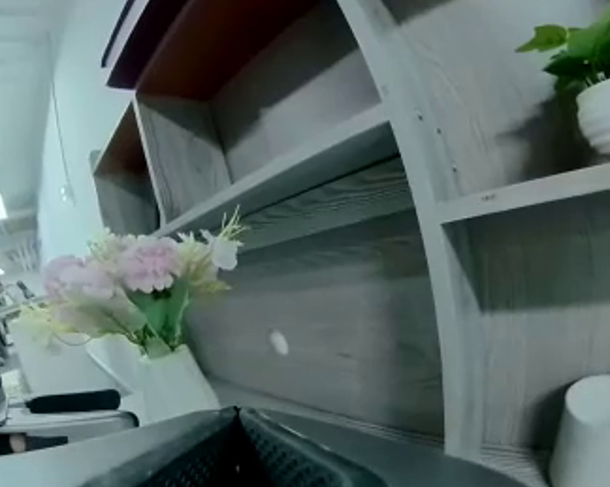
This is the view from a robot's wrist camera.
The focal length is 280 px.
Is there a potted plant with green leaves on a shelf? Yes, a green leafy plant in a white pot is on a shelf at the right.
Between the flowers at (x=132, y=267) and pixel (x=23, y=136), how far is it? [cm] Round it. Going straight from pixel (x=23, y=136) to the flowers at (x=132, y=267) covers 323 centimetres.
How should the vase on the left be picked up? Grip its body gently and keep it upright.
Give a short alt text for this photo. A vase of pink and white flowers stands beside a grey wood-grain shelf unit, seen from a gripper camera.
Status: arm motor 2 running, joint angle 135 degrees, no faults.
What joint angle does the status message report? The reported joint angle is 135 degrees.
